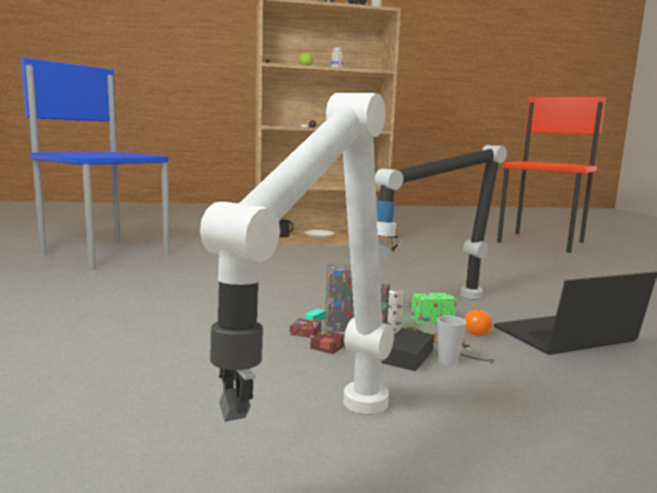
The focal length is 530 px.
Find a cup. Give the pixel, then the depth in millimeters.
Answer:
(450, 338), 1387 millimeters

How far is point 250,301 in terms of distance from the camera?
74.6cm

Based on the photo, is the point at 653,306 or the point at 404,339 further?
the point at 653,306

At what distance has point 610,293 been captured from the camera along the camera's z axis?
1.506 meters

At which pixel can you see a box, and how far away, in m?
(432, 306), 1.710 m

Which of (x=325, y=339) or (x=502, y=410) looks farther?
(x=325, y=339)

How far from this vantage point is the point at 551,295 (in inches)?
82.10

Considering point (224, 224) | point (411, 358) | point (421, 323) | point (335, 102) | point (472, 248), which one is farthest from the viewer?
point (472, 248)

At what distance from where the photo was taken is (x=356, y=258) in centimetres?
105.6

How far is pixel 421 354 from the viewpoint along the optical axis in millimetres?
1388

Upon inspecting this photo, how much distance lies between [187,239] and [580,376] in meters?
2.090

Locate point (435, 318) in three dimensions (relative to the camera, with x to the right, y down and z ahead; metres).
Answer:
(0.347, 0.234, 1.722)

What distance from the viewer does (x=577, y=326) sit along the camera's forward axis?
4.919ft

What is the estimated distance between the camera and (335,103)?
953mm

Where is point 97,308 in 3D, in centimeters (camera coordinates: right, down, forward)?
(-75.6, 20.3, 174.1)

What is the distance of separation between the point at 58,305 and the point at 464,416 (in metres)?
1.342

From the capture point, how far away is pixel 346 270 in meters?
1.579

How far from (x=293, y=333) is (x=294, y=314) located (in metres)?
0.186

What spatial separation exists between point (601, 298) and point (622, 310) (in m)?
0.114
